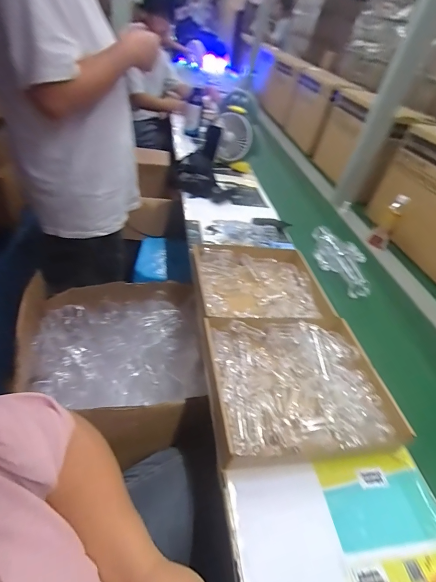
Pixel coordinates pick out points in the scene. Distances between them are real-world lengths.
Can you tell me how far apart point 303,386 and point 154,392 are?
1.304ft

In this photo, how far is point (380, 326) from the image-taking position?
36.23 inches

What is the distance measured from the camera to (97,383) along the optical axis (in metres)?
0.80

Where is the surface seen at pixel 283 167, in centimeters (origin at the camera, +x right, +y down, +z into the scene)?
(27.0, -50.9, 135.7)

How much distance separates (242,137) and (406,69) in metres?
0.59

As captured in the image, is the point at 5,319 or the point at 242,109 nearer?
the point at 242,109

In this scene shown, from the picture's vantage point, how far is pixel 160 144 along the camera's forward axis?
2.14 m

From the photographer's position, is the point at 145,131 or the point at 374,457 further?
the point at 145,131

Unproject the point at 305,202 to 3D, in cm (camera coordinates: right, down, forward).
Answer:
(37.5, -37.9, 141.6)

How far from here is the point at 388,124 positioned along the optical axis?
124.1 centimetres

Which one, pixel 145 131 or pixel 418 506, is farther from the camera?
pixel 145 131

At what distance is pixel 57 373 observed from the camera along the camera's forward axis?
755 millimetres

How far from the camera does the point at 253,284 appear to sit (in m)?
0.85

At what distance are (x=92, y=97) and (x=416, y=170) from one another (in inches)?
40.03

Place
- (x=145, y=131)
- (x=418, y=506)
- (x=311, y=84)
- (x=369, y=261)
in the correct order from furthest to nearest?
(x=145, y=131) > (x=311, y=84) > (x=369, y=261) > (x=418, y=506)

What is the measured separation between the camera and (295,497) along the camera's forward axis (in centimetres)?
49.2

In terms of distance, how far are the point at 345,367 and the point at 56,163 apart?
0.83 meters

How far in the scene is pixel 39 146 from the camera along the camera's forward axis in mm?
793

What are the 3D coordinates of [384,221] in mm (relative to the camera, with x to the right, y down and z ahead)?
(562, -235, 1111)

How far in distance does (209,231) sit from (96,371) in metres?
0.50

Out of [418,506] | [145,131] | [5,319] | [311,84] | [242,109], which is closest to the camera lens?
[418,506]

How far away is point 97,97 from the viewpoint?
2.347 feet

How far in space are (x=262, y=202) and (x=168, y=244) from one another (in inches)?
16.23
